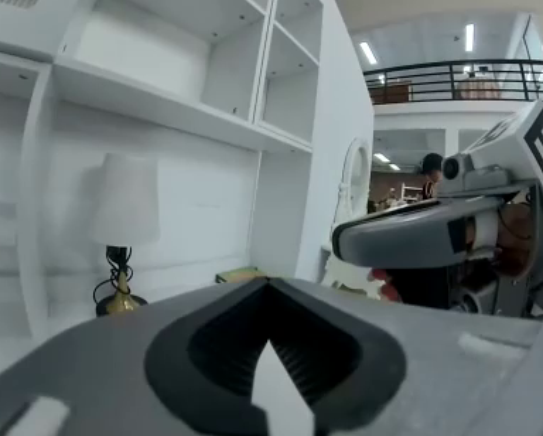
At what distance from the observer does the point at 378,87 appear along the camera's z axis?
348.6 centimetres

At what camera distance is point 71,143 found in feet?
1.202

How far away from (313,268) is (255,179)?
83.4cm

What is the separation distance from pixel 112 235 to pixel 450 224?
0.467 metres

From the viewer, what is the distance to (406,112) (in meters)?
3.089

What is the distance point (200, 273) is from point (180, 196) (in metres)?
0.281

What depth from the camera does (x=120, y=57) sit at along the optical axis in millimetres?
373

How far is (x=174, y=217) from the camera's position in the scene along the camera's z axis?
63.0cm

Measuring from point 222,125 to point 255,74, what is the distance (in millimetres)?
150

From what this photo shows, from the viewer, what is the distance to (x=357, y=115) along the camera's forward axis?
5.248ft

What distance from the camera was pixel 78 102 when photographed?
338 mm

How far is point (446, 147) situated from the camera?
2.811 meters

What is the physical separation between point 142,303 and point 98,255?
173mm

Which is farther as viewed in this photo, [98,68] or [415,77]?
[415,77]

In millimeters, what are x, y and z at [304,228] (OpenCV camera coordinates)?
(114, 38, 742)

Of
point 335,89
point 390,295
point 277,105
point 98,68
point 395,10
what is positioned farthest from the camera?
point 395,10

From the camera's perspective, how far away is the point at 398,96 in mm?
3305

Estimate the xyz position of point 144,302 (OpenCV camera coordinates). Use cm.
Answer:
(-31.7, 22.7, 49.8)

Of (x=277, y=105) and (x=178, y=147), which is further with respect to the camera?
(x=277, y=105)

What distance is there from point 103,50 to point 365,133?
6.692ft

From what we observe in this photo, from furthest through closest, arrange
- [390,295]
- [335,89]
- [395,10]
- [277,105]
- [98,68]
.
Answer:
[395,10] > [335,89] > [277,105] > [98,68] > [390,295]

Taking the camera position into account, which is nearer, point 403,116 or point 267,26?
point 267,26

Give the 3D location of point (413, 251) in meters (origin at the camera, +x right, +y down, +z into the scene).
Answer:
(0.079, 0.021, 0.109)
